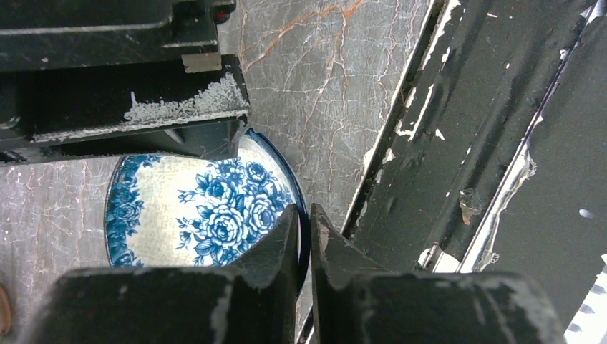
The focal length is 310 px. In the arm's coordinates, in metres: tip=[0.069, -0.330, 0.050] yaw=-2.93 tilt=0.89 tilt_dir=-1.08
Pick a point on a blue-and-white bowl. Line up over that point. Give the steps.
Blue-and-white bowl: pixel (192, 208)
Going straight down, the gripper lands at: (326, 201)
Offset right in the picture ~ -0.079 m
Offset up in the picture ~ -0.003 m
Picture right, in the arm's axes = (cos(yaw), sin(yaw)) = (cos(-2.93), sin(-2.93)) = (-0.978, -0.210)
Picture up, in the arm's axes = (-sin(yaw), cos(yaw)) = (0.210, -0.978)
Move = offset right * picture right + offset up * picture up = -0.079 * (-0.978, -0.210) + (-0.003) * (0.210, -0.978) = (0.077, 0.020) m
Goal = tip + move = (0.069, -0.330) + (0.077, 0.020) = (0.146, -0.310) m
Distance to move = sqrt(0.077**2 + 0.020**2) = 0.080 m
Lined up before the move (within 0.02 m)? 0.080 >= 0.02, so no
